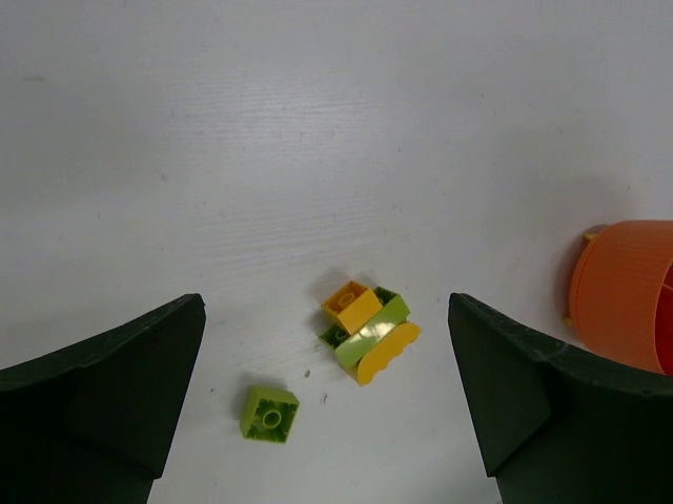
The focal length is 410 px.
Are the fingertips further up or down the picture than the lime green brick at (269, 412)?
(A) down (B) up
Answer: B
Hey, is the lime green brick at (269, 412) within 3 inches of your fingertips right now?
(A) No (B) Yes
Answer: A
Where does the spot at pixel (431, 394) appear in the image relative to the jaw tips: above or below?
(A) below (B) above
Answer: A
